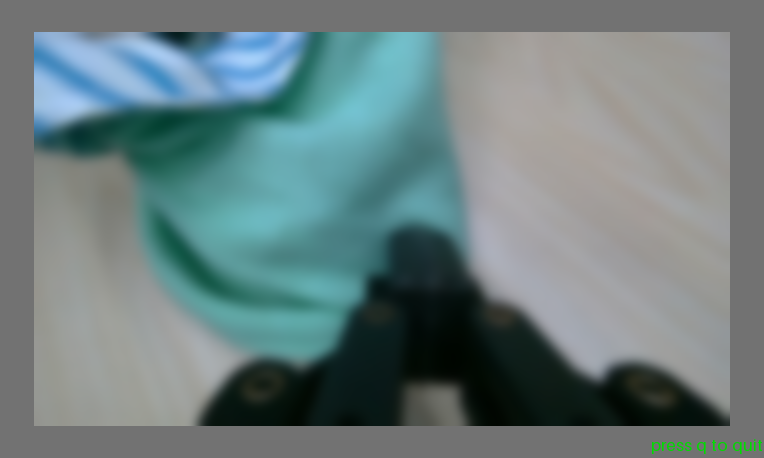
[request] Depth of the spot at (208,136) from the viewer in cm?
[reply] 8.9
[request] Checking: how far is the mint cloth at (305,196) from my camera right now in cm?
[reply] 8.5
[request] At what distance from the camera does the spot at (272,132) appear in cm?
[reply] 8.6
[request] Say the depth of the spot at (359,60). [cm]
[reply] 9.3
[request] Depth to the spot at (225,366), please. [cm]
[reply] 10.2
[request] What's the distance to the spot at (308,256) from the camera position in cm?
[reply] 9.0
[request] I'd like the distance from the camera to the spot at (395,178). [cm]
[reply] 9.1
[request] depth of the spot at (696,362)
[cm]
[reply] 10.1
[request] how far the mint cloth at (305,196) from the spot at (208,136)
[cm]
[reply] 3.0
